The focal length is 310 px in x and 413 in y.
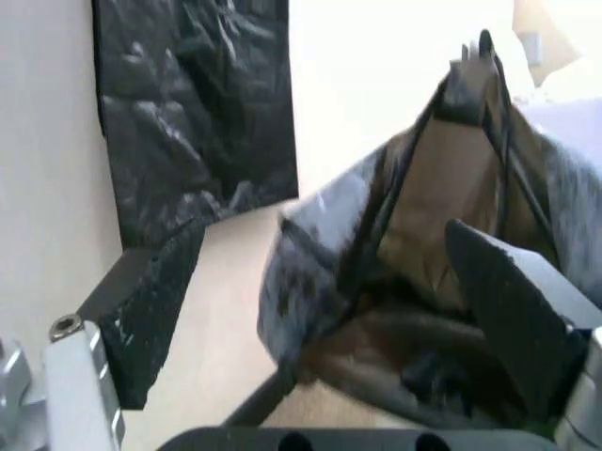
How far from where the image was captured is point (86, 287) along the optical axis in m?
0.382

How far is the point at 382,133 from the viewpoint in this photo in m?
1.039

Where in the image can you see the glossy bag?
[315, 248]
